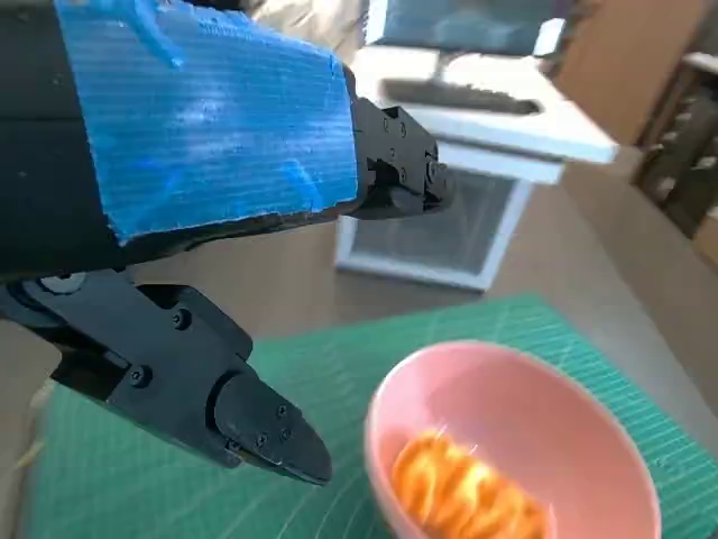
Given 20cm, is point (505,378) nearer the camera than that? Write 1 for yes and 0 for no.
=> 0
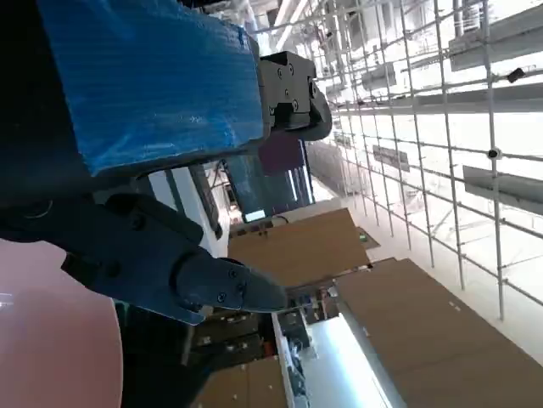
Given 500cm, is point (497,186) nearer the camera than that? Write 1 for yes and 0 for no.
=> 1
